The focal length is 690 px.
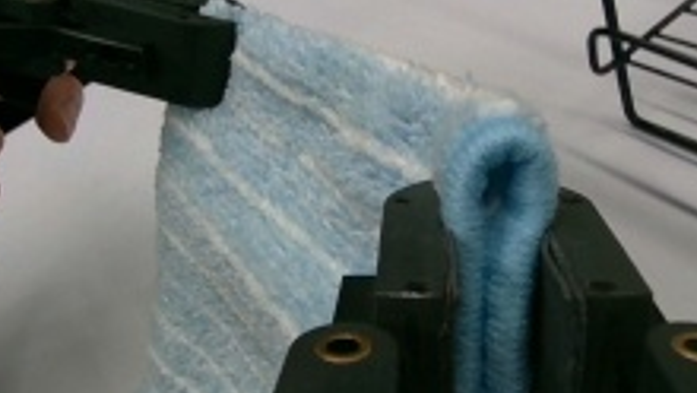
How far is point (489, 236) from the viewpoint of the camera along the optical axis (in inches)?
3.49

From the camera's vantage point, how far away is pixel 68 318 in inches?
12.86

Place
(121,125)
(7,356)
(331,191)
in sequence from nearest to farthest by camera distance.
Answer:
(331,191) → (7,356) → (121,125)

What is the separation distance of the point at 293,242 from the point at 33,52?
0.266ft

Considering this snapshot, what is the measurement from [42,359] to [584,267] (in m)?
0.291

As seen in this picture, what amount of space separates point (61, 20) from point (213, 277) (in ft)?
0.244

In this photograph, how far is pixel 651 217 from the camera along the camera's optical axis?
235 mm

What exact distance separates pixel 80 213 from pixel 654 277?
298mm

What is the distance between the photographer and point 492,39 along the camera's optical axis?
1.161 ft

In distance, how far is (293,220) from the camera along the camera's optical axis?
0.153 meters

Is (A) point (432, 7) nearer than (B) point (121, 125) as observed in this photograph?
Yes

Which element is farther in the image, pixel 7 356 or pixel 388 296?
pixel 7 356

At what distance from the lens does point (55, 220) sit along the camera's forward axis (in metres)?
0.393

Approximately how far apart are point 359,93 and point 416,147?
0.071 ft

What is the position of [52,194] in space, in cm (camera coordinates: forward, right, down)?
(41.5, -16.9, -0.1)

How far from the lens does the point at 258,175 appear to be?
0.537 feet

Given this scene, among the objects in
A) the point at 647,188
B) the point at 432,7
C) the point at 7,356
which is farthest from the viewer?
the point at 432,7

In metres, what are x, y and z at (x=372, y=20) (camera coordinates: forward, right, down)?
(0.420, 0.015, -0.107)

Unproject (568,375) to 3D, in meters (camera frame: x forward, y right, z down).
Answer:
(0.074, 0.024, 0.020)

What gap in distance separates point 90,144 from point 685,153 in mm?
346

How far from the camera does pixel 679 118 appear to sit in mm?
262

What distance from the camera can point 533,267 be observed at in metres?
0.088

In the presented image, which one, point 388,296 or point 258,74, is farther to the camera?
point 258,74
